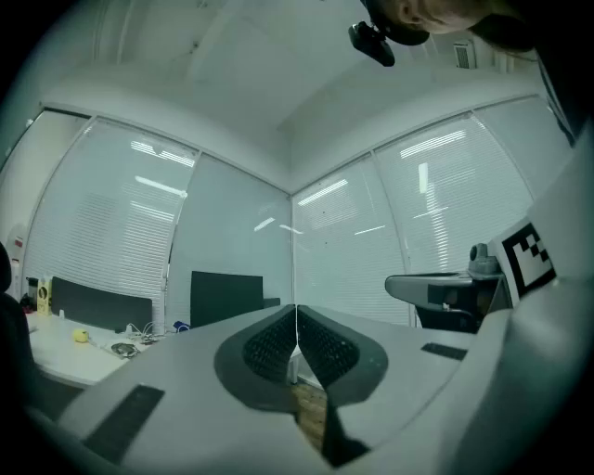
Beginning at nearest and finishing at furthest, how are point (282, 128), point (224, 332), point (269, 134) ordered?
point (224, 332) → point (269, 134) → point (282, 128)

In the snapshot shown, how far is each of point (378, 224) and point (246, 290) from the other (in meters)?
1.219

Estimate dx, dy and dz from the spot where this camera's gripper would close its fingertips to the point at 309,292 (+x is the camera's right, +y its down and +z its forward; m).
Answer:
(0.128, 0.533, 1.315)

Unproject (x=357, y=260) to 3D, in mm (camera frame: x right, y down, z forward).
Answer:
(527, 197, 1147)

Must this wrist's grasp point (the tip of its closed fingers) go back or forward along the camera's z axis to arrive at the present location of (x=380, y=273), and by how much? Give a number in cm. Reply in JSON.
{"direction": "forward", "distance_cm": 88.4}

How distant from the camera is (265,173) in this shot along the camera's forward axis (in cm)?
172.4

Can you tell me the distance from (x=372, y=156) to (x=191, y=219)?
5.875ft

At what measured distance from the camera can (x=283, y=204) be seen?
1843mm

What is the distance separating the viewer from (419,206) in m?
0.876

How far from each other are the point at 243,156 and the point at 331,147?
1141 millimetres

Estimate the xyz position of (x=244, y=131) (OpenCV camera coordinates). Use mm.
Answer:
(-732, -1498, 1627)

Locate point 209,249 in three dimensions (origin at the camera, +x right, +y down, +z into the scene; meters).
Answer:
(-0.732, 0.097, 1.063)

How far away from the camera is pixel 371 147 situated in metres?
1.221

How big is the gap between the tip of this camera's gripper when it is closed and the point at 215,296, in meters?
0.975

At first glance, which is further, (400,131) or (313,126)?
(313,126)

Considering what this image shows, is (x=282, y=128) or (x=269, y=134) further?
(x=282, y=128)

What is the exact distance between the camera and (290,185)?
203.1cm

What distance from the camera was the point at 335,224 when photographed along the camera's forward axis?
4.548 ft

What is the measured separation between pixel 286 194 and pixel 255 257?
103.4 centimetres

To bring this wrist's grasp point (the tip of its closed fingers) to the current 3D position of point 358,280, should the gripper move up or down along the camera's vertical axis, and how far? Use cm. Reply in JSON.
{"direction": "down", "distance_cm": 31.2}

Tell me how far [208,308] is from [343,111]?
110.49 inches

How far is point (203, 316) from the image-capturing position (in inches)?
28.30

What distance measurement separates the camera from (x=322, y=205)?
1.561 meters

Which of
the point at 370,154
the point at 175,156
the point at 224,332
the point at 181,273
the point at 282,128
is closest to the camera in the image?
the point at 224,332

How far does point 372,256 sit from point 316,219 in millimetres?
752

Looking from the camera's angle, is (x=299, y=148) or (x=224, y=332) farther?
(x=299, y=148)

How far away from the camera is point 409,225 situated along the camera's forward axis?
911mm
